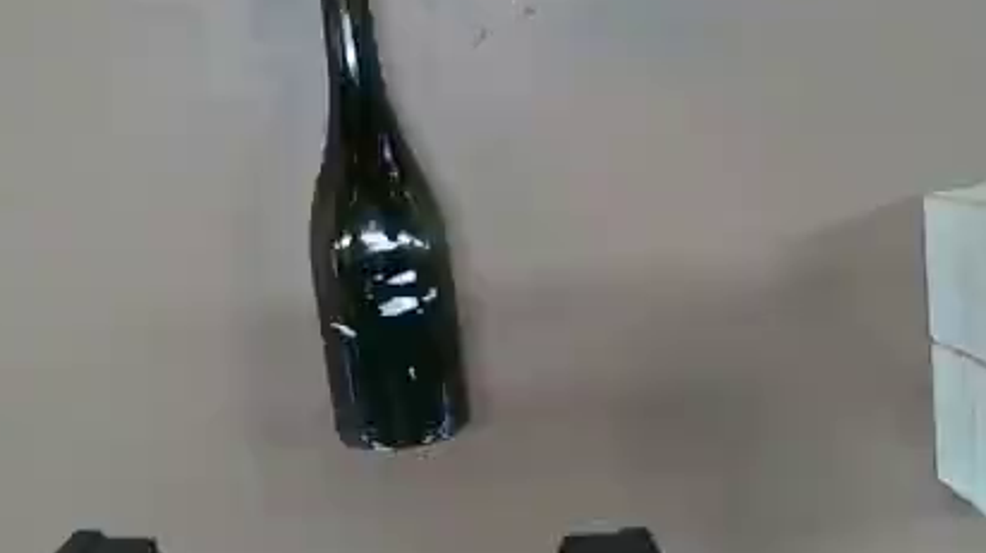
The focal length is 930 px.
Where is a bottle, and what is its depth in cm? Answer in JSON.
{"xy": [381, 271], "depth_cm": 53.3}
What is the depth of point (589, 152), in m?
0.602
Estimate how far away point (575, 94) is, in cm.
59.7
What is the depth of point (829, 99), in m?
0.594
